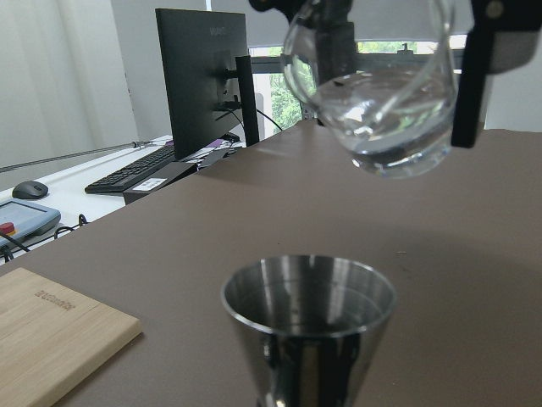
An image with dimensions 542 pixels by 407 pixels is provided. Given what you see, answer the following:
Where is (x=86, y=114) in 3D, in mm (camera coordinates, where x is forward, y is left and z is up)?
(2417, 1134, 563)

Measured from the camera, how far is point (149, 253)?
0.581 meters

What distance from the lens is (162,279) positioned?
51.7cm

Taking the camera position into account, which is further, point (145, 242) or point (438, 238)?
point (145, 242)

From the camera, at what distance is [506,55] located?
0.115 m

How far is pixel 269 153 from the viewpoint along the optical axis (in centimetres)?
101.6

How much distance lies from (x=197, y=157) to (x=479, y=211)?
2.755 ft

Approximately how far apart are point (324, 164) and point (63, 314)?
62.6 centimetres

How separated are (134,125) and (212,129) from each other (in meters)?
1.433

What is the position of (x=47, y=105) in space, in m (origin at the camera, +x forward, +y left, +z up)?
(2.418, 1.376, 0.616)

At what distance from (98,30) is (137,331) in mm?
2185

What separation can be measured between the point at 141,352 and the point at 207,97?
0.741 metres

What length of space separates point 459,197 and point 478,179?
10.8 cm

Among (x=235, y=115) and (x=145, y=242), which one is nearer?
(x=145, y=242)

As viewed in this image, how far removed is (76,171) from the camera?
133.6 centimetres

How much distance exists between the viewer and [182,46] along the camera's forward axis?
0.871 metres

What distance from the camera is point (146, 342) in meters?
0.411

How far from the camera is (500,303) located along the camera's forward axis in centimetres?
42.6

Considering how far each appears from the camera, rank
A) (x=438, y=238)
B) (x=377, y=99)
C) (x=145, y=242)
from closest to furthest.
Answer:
(x=377, y=99) → (x=438, y=238) → (x=145, y=242)

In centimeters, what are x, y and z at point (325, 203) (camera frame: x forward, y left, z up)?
(70.5, -9.7, 0.5)

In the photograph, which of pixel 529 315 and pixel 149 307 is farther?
pixel 149 307

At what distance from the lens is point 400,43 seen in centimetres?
10.4

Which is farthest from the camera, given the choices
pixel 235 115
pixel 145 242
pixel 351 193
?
pixel 235 115
